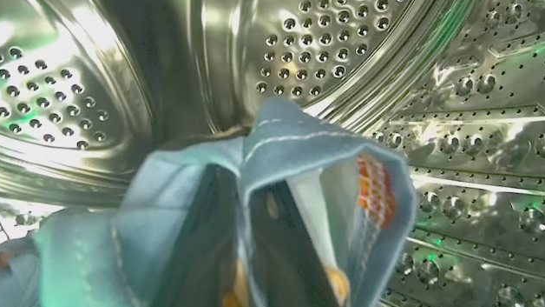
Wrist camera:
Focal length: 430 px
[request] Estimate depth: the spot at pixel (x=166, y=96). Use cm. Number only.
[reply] 31.2
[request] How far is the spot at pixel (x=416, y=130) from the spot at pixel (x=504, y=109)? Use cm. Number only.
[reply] 6.3
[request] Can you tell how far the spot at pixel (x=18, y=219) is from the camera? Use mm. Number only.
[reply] 298
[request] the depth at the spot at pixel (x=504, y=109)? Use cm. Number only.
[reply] 25.5
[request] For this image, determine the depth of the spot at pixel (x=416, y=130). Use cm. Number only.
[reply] 30.6
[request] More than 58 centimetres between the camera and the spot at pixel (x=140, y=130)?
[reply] no
